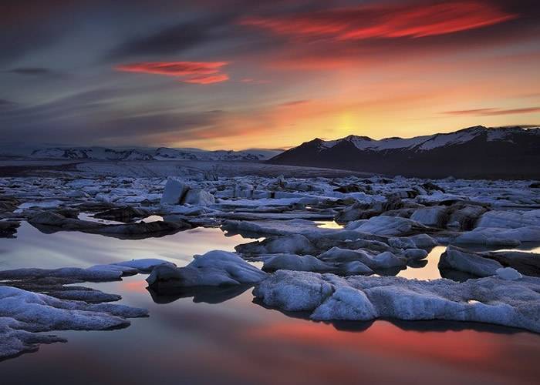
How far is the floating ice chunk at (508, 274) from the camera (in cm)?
711.7
